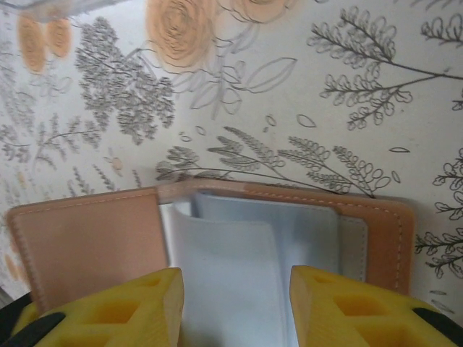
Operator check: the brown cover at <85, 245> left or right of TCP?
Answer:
The brown cover at <85, 245>? left.
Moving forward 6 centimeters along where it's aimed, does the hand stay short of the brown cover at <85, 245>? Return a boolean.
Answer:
False
